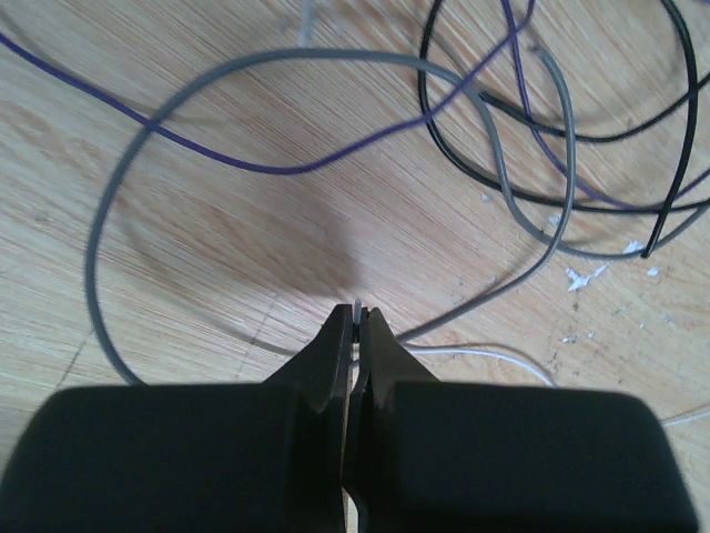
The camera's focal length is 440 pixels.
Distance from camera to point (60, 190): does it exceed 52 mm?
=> yes
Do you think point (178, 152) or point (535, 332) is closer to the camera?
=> point (178, 152)
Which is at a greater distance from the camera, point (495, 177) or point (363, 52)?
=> point (495, 177)
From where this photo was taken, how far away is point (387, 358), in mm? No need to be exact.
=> 94 mm
